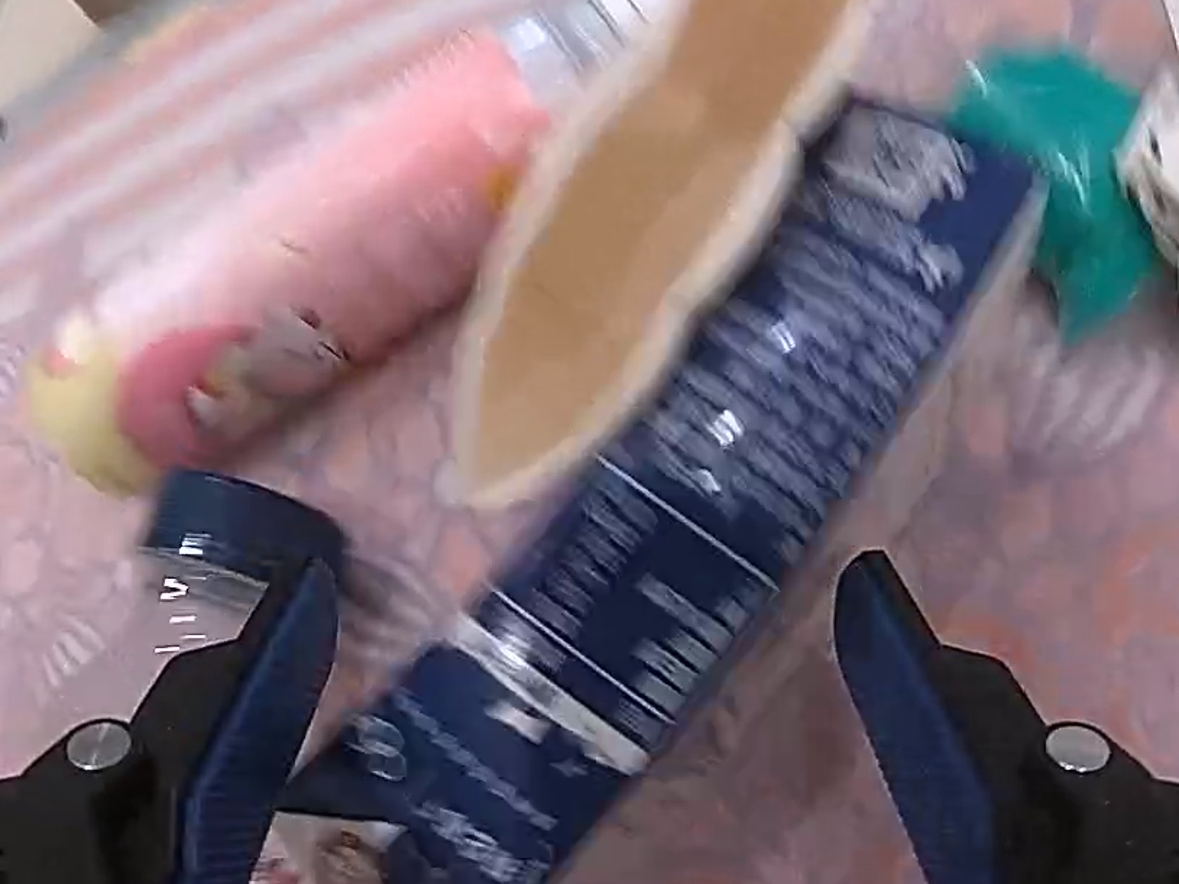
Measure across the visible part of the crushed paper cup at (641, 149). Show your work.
True size ~ 2.6 cm
Endpoints: (566, 103), (767, 226)
Size in pixels = sqrt((767 - 566)**2 + (226 - 103)**2) = 236 px
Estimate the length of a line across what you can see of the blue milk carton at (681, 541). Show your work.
True size ~ 2.5 cm
Endpoints: (586, 466), (765, 608)
Size in pixels = sqrt((765 - 586)**2 + (608 - 466)**2) = 228 px
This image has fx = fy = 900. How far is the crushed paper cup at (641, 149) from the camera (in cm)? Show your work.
Depth = focal length * true size / size in pixels = 900 * 2.6 / 236 = 9.9 cm
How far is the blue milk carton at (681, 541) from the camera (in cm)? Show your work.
Depth = focal length * true size / size in pixels = 900 * 2.5 / 228 = 9.9 cm
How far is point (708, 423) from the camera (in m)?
0.10
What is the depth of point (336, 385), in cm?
20.3
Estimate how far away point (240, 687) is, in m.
0.08
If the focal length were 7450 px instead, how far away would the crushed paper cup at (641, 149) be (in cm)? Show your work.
Depth = focal length * true size / size in pixels = 7450 * 2.6 / 236 = 82.1 cm
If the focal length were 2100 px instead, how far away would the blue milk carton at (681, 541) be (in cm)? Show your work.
Depth = focal length * true size / size in pixels = 2100 * 2.5 / 228 = 23.0 cm
